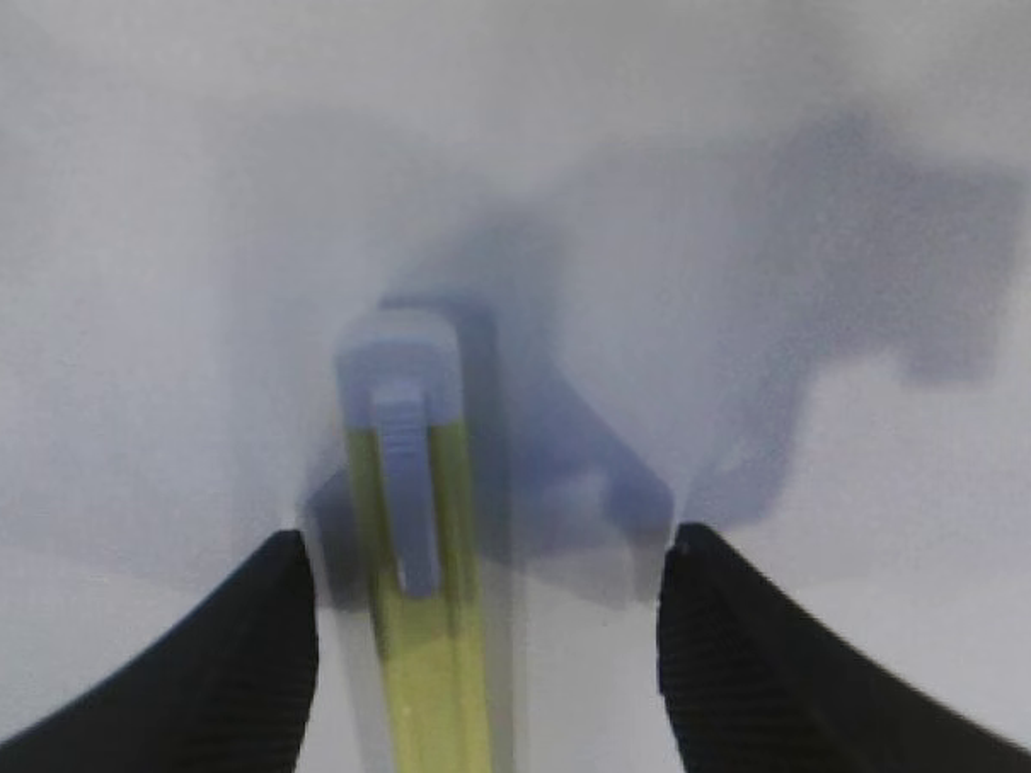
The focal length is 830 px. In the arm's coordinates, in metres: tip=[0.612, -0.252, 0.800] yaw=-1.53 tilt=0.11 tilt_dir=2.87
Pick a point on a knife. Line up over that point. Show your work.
Knife: at (435, 681)
Where the gripper would land: (480, 551)
Offset right in the picture ≈ -0.007 m
Offset up in the picture ≈ -0.016 m
Picture right, in the arm's axes = (cos(yaw), sin(yaw)) = (cos(-1.53), sin(-1.53)) = (0.041, -0.999)
Picture up, in the arm's axes = (-sin(yaw), cos(yaw)) = (0.999, 0.041)
Move = offset right * picture right + offset up * picture up = -0.007 * (0.041, -0.999) + (-0.016) * (0.999, 0.041) = (-0.016, 0.006) m
New position = tip + move = (0.612, -0.252) + (-0.016, 0.006) = (0.596, -0.246) m
Length of the move = sqrt((-0.016)^2 + 0.006^2) = 0.017 m
Lined up to begin with (within 0.02 m)? 0.017 < 0.02, so yes
